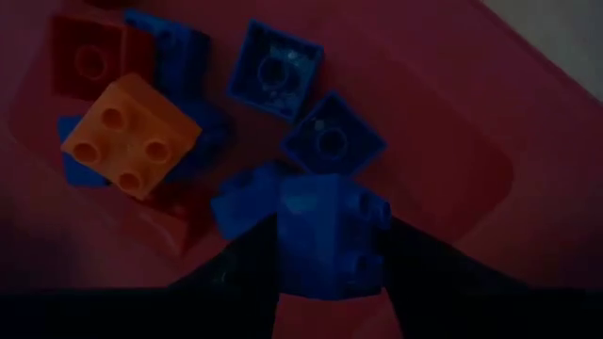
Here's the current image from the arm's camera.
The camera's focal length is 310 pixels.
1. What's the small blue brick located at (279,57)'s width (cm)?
3.2
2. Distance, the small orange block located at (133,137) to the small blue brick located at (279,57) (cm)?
6.3
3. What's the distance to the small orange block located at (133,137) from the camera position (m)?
0.104
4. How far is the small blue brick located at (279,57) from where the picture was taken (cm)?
12.5
